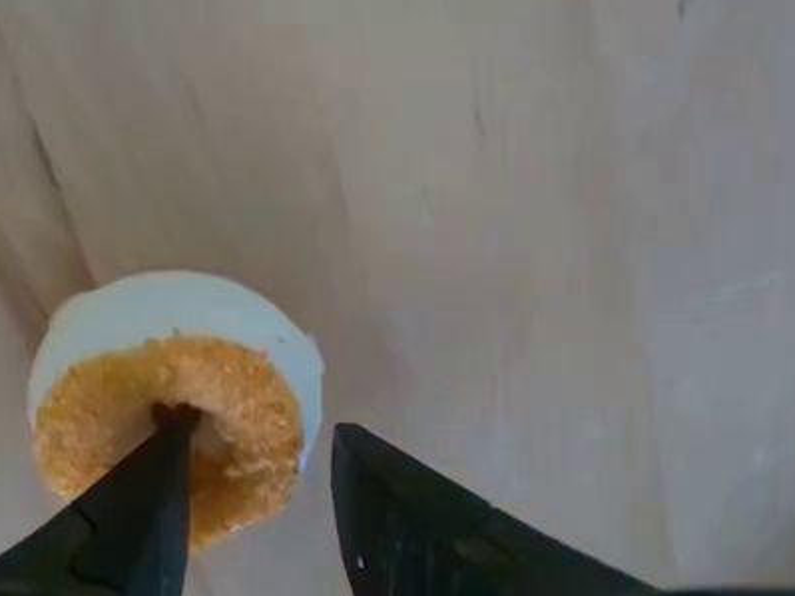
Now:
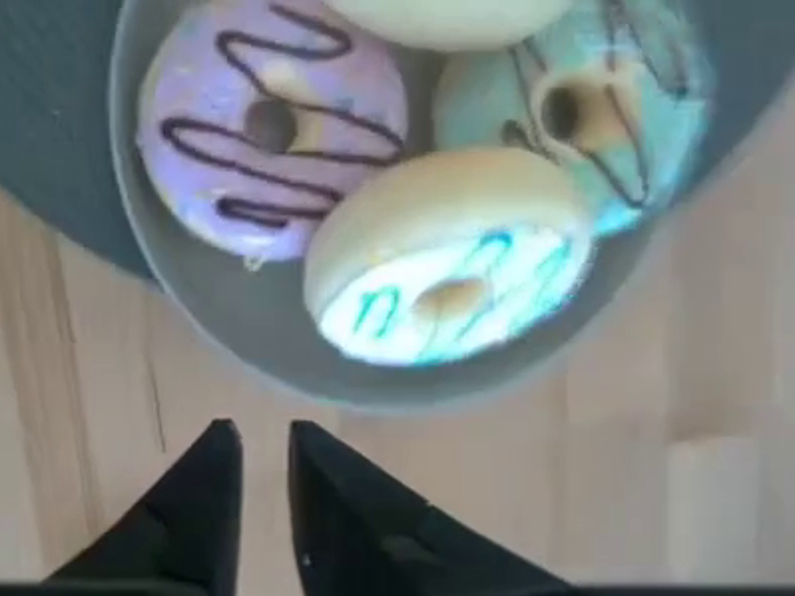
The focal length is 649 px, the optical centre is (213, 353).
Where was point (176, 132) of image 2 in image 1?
out of view
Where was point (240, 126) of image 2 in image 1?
out of view
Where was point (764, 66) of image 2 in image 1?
out of view
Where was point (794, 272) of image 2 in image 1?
out of view
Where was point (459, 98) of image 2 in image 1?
out of view
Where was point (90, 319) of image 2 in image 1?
out of view
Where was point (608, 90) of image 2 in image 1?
out of view
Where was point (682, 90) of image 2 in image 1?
out of view
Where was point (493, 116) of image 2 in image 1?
out of view
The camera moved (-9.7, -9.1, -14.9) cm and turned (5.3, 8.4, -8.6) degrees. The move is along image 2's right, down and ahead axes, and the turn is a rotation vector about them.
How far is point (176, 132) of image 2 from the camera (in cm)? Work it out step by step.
Same point in image 1: out of view, so can't triangulate
Depth by eye: about 18.9 cm
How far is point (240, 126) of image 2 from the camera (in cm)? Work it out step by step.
Same point in image 1: out of view, so can't triangulate
Depth by eye: about 19.2 cm
